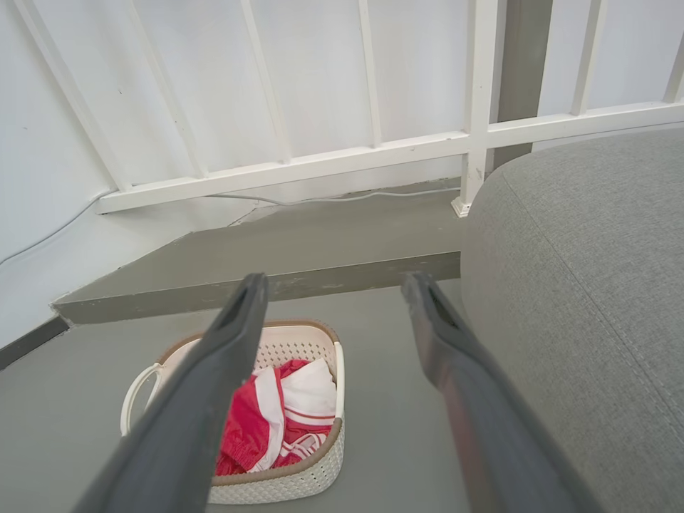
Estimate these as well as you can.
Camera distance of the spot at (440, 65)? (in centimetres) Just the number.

87.9

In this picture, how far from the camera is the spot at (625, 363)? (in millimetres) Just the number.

232

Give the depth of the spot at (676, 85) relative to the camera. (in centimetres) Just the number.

68.6

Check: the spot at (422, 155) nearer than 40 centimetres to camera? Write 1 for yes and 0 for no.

0

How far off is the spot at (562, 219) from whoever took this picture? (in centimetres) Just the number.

33.9

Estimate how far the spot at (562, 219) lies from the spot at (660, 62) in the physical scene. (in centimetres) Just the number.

69.2

